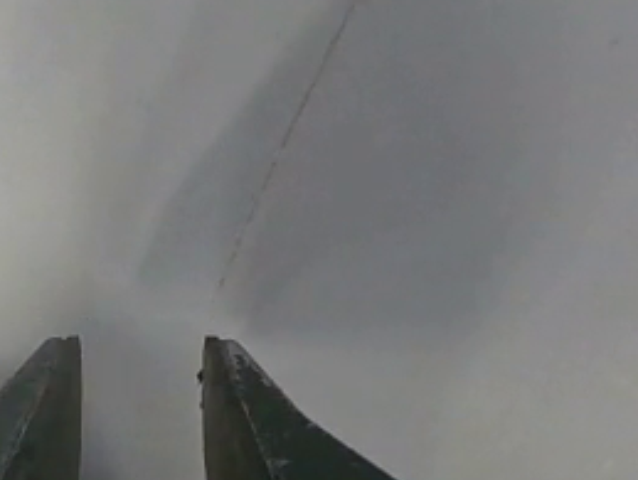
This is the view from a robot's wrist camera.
Estimate the camera's range to pixel [183, 375].
Maybe 162 mm.
Is the gap between the camera and pixel [20, 48] smaller than 300 mm? True or false?
True.
How far back from the lens is pixel [461, 146]?
Roughly 151 mm.
Give the depth of pixel [506, 210] relative to the camera.
Roughly 152 mm from the viewpoint.
